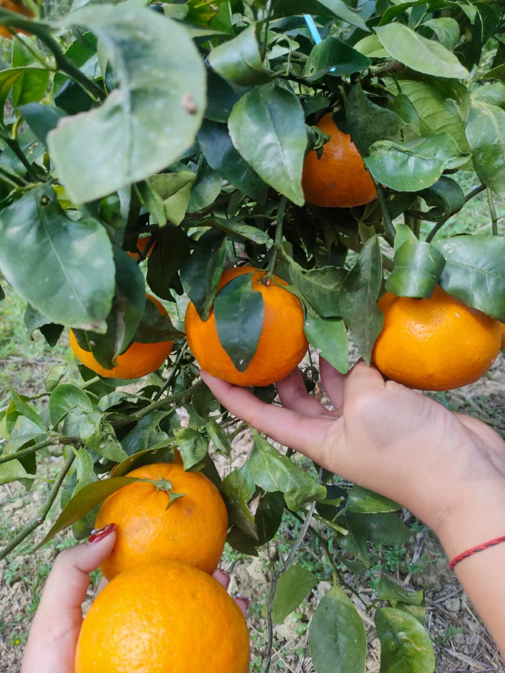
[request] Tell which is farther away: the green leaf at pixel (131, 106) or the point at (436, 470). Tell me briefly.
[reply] The point at (436, 470) is further.
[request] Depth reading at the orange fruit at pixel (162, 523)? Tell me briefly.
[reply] Maybe 44.3cm.
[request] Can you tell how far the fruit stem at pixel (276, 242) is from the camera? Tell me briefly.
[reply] Around 43.2cm.
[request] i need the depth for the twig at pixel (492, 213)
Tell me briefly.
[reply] About 44.7cm from the camera.
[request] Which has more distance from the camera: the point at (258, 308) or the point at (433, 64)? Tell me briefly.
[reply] The point at (258, 308) is farther.
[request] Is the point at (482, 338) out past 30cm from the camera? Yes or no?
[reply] yes
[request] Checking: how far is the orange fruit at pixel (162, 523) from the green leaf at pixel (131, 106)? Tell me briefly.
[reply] It comes to 27.0cm.
